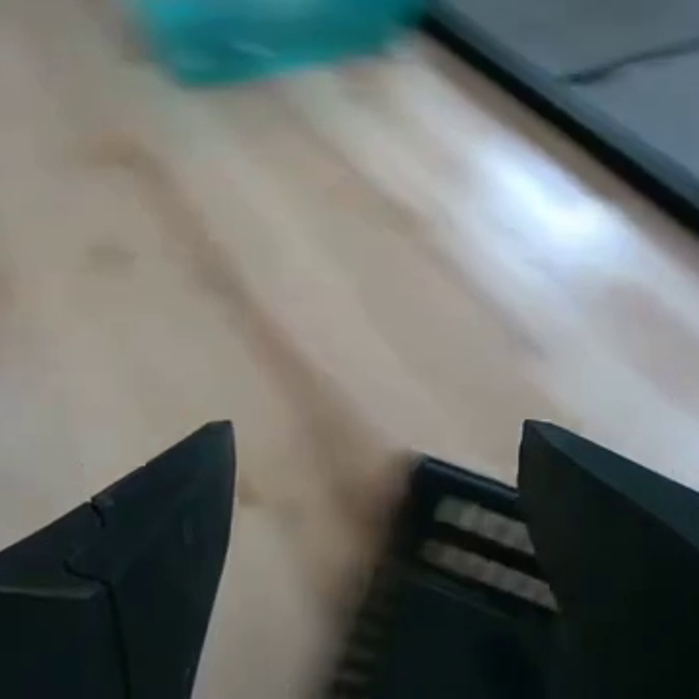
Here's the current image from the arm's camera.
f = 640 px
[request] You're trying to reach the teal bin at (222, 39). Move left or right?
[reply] left
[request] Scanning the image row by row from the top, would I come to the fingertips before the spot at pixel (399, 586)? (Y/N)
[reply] Y
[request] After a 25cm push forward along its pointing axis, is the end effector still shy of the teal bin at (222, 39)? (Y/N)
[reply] Y
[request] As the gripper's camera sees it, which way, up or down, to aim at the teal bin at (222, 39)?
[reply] up
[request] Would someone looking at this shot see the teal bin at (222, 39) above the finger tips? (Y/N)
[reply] Y
